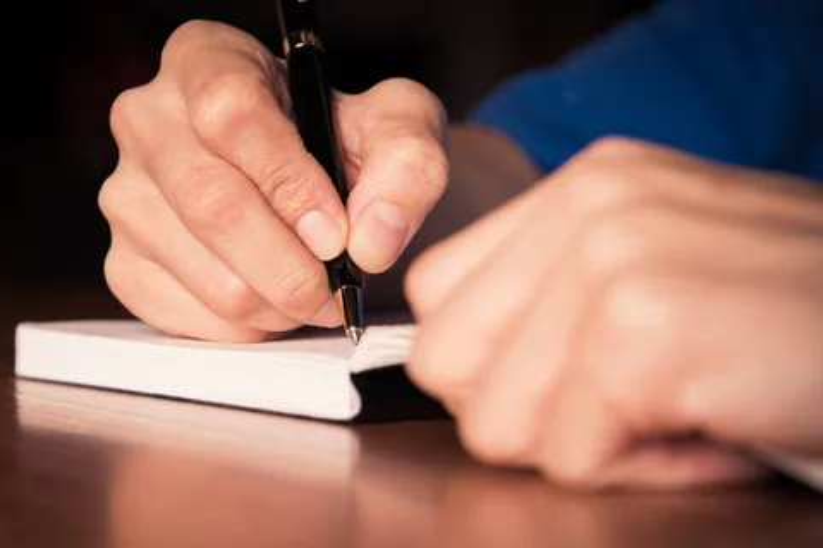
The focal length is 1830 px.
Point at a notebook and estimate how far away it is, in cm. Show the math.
Location: (234, 368)
Edge pixels: (18, 351), (440, 406)
Span in the image = sqrt((440 - 18)^2 + (406 - 351)^2) = 426 px
True span: about 10.5 cm
Distance from the camera = focal length * true span / span in the image = 1830 * 10.5 / 426 = 45.1 cm
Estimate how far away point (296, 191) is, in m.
0.485
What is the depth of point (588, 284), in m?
0.351
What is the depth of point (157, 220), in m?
0.551
